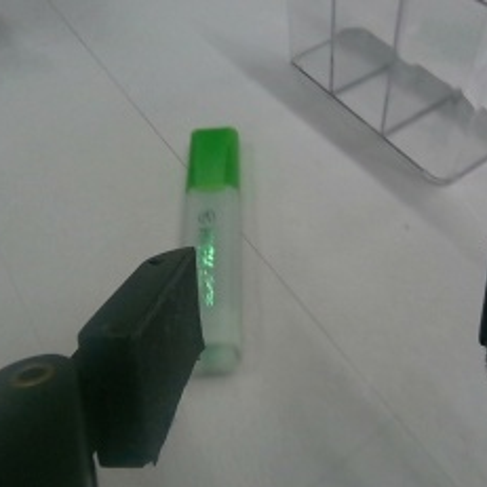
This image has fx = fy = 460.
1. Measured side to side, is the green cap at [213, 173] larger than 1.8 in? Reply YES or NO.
NO.
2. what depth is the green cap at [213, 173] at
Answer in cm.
The green cap at [213, 173] appears at a camera distance of 20.6 cm.
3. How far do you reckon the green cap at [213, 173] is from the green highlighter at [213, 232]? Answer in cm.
The Euclidean distance from the green cap at [213, 173] to the green highlighter at [213, 232] measures 3.3 cm.
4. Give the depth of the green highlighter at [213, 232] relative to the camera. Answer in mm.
The z-distance from the camera to the green highlighter at [213, 232] is 189 mm.
